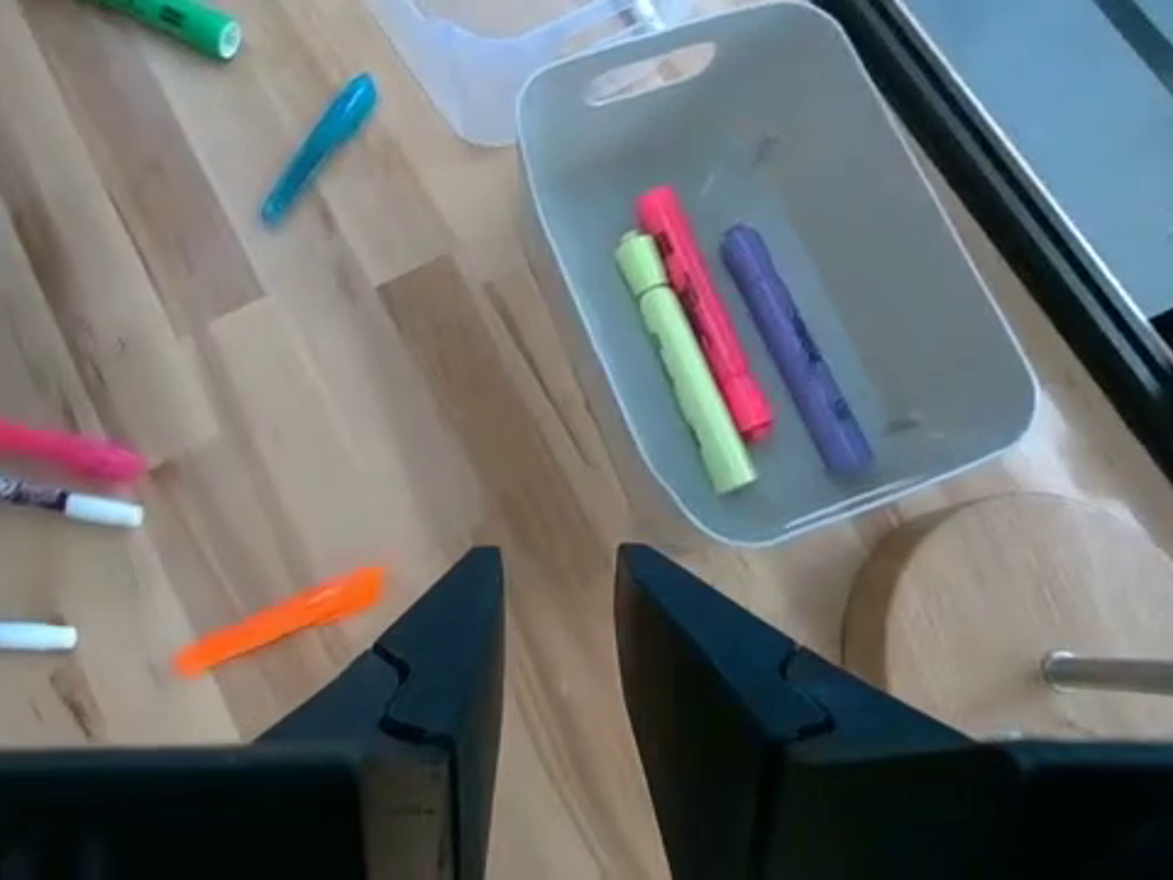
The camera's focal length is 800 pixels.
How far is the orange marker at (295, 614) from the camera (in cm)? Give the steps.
Real size ~ 8.9 cm
Endpoints: (173, 663), (382, 581)
Size in the image = sqrt((382 - 173)**2 + (663 - 581)**2) = 225 px
Depth = focal length * real size / size in the image = 800 * 8.9 / 225 = 31.6 cm
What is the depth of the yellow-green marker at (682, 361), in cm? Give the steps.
Real size ~ 11.9 cm
Endpoints: (627, 236), (738, 487)
Size in the image = sqrt((738 - 627)**2 + (487 - 236)**2) = 274 px
Depth = focal length * real size / size in the image = 800 * 11.9 / 274 = 34.7 cm
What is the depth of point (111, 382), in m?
0.34
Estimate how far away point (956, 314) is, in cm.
29.8
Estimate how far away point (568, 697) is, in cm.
32.0
